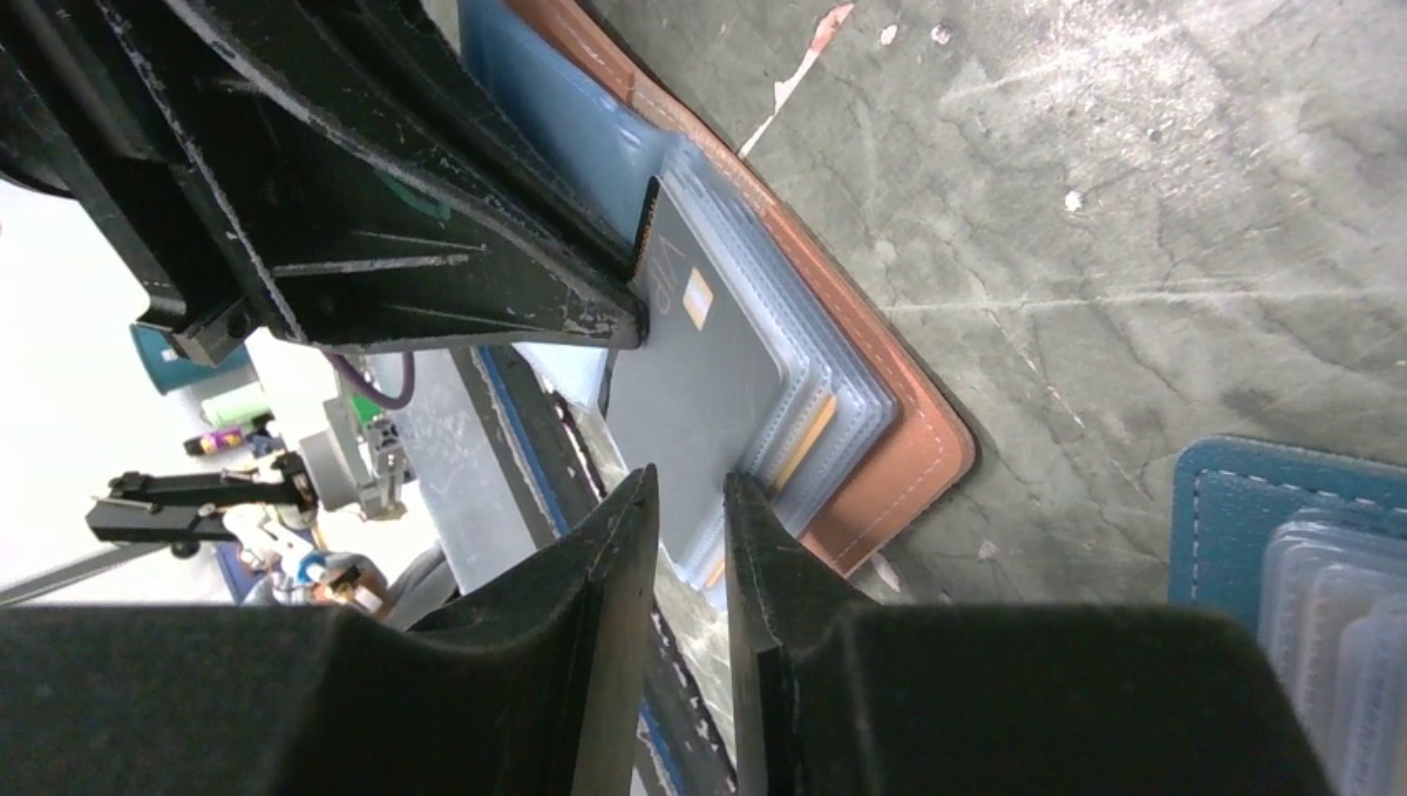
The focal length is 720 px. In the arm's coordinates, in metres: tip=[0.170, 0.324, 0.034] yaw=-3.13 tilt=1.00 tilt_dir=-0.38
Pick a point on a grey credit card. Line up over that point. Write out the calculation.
Grey credit card: at (696, 382)
Spot straight below the gripper: (777, 447)
Offset right in the picture ≈ -0.015 m
Offset up in the picture ≈ 0.014 m
Picture right, in the arm's axes = (cos(yaw), sin(yaw)) = (cos(-3.13), sin(-3.13)) = (-1.000, -0.012)
Picture up, in the arm's axes = (-sin(yaw), cos(yaw)) = (0.012, -1.000)
Move = offset right × picture right + offset up × picture up = -0.015 × (-1.000, -0.012) + 0.014 × (0.012, -1.000) = (0.015, -0.014) m
Target = tip + move = (0.170, 0.324) + (0.015, -0.014) = (0.185, 0.310) m
Distance to move = √(0.015² + (-0.014)²) = 0.021 m
Lined up before the move (within 0.02 m)? 0.021 ≥ 0.02, so no
